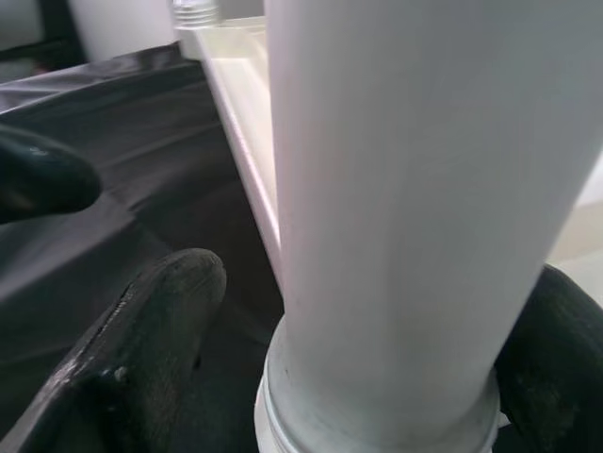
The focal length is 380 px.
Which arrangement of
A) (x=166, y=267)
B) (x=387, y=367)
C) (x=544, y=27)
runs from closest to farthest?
(x=544, y=27), (x=387, y=367), (x=166, y=267)

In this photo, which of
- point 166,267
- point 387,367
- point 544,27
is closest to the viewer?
point 544,27

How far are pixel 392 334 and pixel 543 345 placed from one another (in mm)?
31

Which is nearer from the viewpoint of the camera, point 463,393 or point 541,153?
point 541,153

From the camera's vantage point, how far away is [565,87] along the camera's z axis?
0.034m

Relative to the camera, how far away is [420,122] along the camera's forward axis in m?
0.036

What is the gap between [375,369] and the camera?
0.187ft

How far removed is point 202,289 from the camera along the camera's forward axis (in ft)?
0.279

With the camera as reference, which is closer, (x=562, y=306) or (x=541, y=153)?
(x=541, y=153)

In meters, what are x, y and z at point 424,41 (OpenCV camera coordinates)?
(0.011, -0.016, 0.033)

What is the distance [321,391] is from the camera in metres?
0.065

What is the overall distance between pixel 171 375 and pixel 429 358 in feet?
0.144

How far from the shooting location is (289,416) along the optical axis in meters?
0.072

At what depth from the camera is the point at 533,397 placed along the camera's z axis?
66 millimetres

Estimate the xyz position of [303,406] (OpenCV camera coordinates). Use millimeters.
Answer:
(0, 34, 70)

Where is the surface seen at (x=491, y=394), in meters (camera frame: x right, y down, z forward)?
(0.037, 0.033, 0.073)

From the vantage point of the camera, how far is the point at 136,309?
0.212 feet

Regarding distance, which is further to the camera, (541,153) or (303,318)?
(303,318)

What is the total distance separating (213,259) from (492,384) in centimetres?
6.8

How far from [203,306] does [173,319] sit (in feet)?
0.049

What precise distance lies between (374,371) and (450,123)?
0.126ft

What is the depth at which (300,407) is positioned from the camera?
71 millimetres

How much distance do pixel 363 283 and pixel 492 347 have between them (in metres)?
0.026
